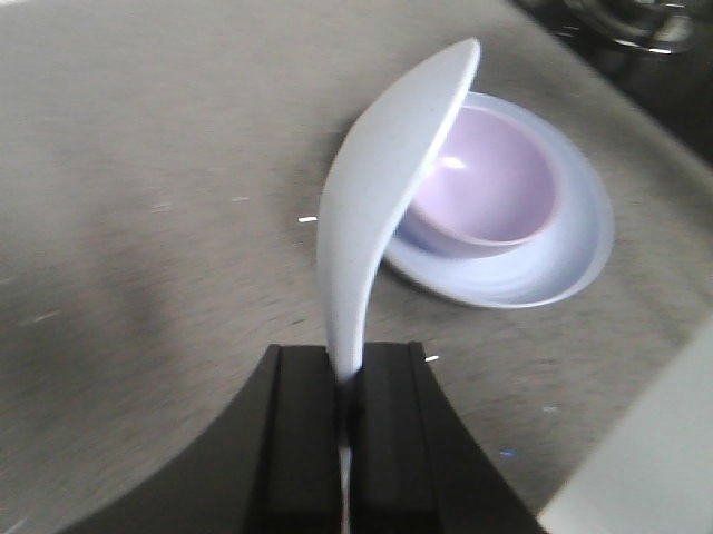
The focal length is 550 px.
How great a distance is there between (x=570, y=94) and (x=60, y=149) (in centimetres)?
50.8

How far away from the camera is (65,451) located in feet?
1.040

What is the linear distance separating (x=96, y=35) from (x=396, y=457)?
543mm

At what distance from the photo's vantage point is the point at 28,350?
0.343m

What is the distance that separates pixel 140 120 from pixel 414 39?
0.310 metres

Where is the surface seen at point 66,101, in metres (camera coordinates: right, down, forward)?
(-0.233, -0.120, 0.461)

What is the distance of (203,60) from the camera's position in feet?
1.708

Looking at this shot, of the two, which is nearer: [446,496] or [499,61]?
[446,496]

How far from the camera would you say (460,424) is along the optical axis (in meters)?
0.088

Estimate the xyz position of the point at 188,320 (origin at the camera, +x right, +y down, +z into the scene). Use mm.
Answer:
(-107, 51, 374)

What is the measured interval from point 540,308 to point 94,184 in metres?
0.361

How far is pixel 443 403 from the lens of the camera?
3.69 inches

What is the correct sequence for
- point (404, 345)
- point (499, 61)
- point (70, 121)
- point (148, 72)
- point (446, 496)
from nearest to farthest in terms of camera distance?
point (446, 496) → point (404, 345) → point (70, 121) → point (148, 72) → point (499, 61)

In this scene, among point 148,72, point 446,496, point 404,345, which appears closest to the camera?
point 446,496

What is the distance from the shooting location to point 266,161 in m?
0.465

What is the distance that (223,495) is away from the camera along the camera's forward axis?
6.8cm

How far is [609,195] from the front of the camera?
52.5 cm

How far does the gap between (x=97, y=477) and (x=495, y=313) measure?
0.292 metres

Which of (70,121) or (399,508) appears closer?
(399,508)

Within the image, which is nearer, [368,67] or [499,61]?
[368,67]

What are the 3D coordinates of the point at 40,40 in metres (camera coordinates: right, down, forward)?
(-0.273, -0.184, 0.494)

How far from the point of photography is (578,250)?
0.445 meters

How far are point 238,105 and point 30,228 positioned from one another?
201 millimetres
